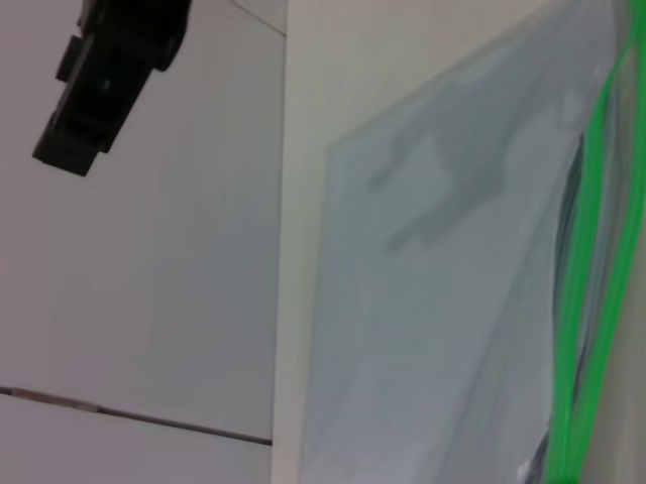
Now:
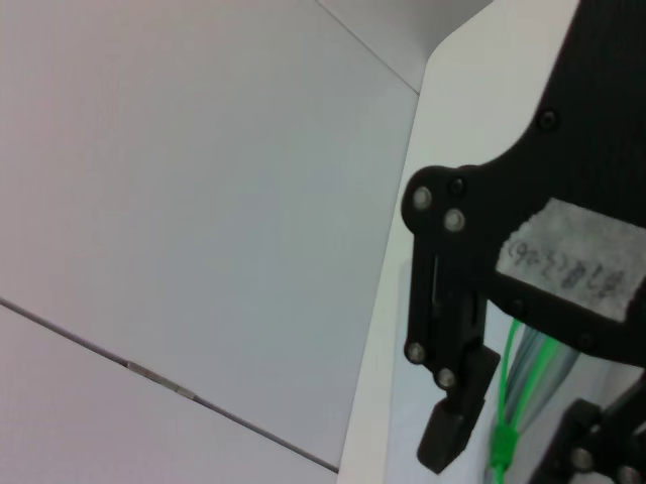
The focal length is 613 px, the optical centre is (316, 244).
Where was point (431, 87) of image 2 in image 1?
[298, 26]
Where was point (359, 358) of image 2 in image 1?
[273, 324]
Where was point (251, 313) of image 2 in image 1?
[146, 304]
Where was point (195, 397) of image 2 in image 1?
[98, 409]
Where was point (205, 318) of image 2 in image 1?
[93, 321]
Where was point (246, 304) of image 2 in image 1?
[138, 295]
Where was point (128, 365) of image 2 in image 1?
[13, 392]
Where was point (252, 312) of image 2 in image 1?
[147, 303]
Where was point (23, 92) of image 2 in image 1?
out of view
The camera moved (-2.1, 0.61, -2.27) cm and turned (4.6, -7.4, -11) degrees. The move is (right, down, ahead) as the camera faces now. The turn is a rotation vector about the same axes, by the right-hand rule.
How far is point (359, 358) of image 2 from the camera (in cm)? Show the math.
Same point in image 1: (273, 324)
Lens distortion: small
Corrected for the turn = (273, 324) rotated by (-4.6, 7.4, 11) degrees = (332, 372)
Disparity in x = 332 - 359 = -27 px
Pixels from centre = 332 - 316 = 16 px
Depth = (focal length × move right - pixels from centre × move ahead) / disparity = (613 × (-2.1) - 16 × (-2.27)) / (-27) = (-1287.3 - (-36.32)) / (-27) = -1250.98 / (-27) = 46.3 cm
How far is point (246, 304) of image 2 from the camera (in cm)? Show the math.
Same point in image 1: (138, 295)
Lens distortion: small
Corrected for the turn = (138, 295) rotated by (-4.6, 7.4, 11) degrees = (209, 316)
Disparity in x = 209 - 246 = -37 px
Pixels from centre = 209 - 316 = -107 px
Depth = (focal length × move right - pixels from centre × move ahead) / disparity = (613 × (-2.1) - (-107) × (-2.27)) / (-37) = (-1287.3 - 242.89) / (-37) = -1530.19 / (-37) = 41.4 cm
